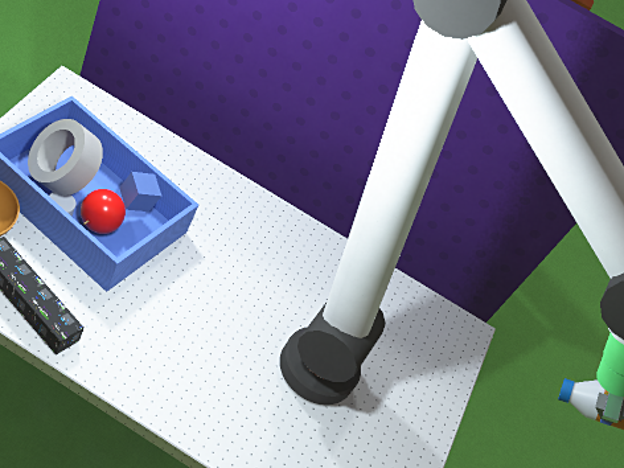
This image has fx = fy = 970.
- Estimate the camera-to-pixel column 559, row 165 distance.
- approx. 3.6 feet
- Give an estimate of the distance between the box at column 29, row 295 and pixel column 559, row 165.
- approx. 2.5 feet
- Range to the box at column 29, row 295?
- approx. 4.6 feet
